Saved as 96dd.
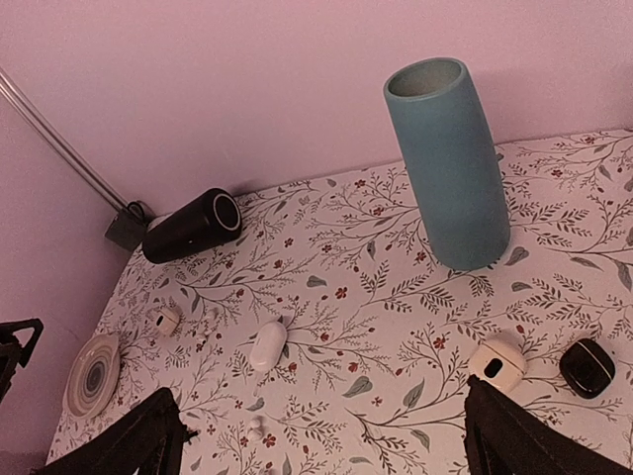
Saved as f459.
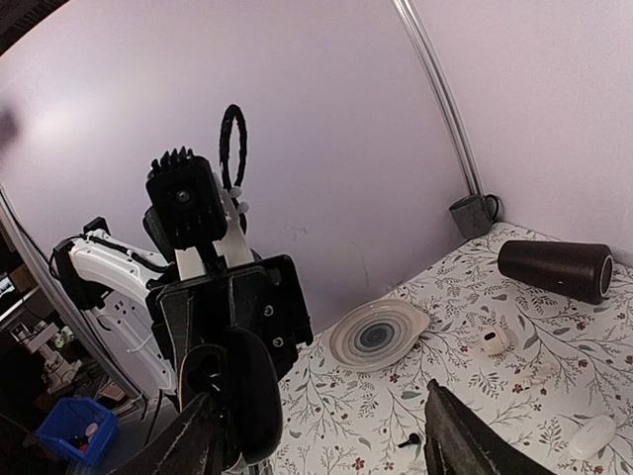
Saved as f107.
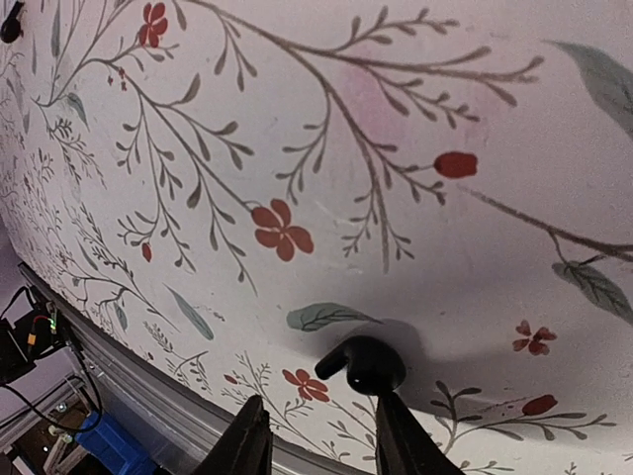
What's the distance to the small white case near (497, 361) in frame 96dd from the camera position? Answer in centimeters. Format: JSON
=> {"result_cm": 25.8}
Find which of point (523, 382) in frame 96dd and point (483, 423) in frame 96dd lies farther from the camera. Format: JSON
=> {"result": "point (523, 382) in frame 96dd"}
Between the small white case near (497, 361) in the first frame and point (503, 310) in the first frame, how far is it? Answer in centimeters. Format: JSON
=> {"result_cm": 6.7}
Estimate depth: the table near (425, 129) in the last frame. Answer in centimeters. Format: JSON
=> {"result_cm": 5.9}
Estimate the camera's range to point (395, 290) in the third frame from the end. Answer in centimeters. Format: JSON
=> {"result_cm": 38.3}
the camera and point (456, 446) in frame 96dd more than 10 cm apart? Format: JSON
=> {"result": true}
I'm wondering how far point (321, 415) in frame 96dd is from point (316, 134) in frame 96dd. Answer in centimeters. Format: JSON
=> {"result_cm": 40.4}
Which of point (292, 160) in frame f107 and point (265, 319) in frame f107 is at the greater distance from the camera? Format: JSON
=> {"result": "point (265, 319) in frame f107"}
